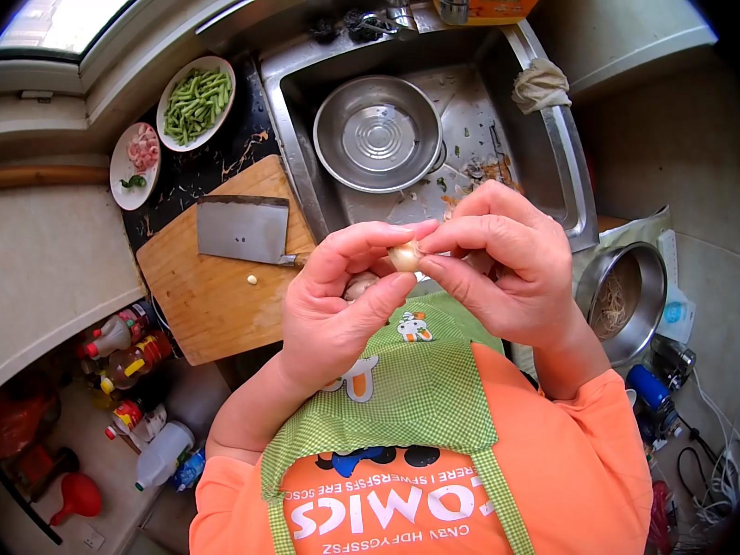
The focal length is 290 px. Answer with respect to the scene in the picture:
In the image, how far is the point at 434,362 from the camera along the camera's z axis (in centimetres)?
25.0

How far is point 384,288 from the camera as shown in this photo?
16.4 cm

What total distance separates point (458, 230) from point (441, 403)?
0.15 metres

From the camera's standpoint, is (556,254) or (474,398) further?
(474,398)

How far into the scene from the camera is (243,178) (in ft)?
1.44

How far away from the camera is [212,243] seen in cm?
47.4

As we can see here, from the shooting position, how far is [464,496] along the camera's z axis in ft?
0.49

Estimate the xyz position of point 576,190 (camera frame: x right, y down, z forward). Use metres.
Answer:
(0.401, -0.173, 0.427)

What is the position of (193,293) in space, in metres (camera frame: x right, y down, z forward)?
(-0.366, 0.031, 0.513)

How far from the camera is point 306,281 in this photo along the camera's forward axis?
0.528 ft

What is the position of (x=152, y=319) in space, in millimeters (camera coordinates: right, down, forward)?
(-526, 98, 542)

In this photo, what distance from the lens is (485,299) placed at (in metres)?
0.15

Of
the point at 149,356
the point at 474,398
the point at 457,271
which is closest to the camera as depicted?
the point at 457,271

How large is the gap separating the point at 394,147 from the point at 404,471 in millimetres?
681

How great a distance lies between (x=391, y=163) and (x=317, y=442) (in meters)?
0.62

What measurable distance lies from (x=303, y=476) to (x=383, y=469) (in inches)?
2.68

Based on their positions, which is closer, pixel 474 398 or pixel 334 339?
pixel 334 339

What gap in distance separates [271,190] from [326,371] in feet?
1.20

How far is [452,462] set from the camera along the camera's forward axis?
0.591 feet

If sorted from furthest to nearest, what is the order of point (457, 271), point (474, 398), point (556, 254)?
point (474, 398)
point (457, 271)
point (556, 254)

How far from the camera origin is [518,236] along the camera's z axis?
0.12m

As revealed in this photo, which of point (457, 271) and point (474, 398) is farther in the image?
point (474, 398)

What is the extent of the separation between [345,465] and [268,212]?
1.284 ft
